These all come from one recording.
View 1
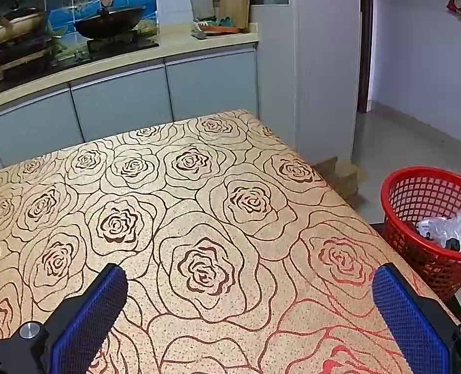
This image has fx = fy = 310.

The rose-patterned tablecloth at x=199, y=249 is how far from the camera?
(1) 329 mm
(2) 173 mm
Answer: 1
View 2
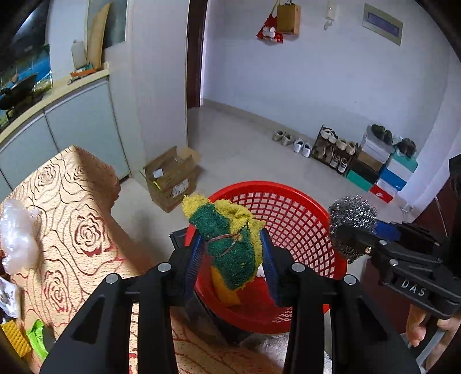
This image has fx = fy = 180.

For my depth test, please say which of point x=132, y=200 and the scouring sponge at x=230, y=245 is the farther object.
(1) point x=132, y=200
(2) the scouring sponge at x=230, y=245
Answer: 1
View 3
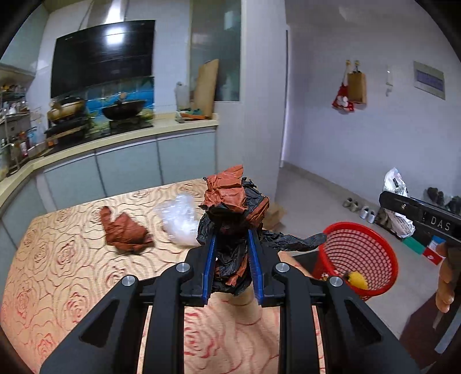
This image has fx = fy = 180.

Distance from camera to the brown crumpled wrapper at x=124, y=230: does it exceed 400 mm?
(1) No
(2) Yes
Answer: 1
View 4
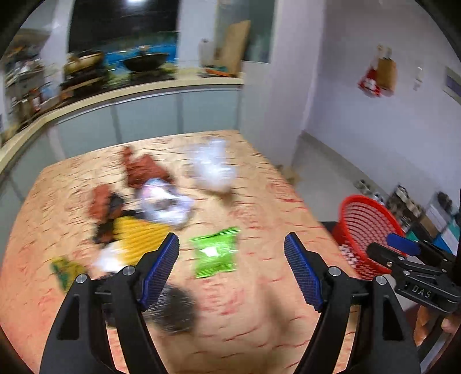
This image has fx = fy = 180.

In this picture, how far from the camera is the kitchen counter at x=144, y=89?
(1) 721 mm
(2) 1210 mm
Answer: 1
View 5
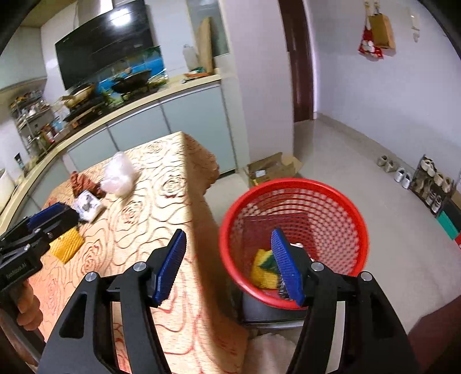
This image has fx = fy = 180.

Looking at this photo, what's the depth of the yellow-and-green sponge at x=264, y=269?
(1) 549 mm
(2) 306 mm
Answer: 2
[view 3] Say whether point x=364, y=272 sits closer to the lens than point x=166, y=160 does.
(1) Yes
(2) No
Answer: 1
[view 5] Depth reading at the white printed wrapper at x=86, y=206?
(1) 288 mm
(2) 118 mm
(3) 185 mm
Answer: 1
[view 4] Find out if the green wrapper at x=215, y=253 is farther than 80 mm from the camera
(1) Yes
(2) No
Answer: 1
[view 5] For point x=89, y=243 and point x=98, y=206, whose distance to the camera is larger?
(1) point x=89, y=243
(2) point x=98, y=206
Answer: 2
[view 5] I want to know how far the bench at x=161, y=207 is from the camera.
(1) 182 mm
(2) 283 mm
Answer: 2
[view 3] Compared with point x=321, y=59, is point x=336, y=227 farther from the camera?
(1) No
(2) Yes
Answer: 1
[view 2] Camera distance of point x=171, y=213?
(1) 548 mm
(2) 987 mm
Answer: 2
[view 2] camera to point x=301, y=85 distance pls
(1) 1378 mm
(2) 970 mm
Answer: 1
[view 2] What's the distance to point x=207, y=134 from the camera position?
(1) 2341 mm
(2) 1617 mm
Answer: 2
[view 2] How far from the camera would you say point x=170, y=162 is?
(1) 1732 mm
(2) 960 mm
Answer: 2
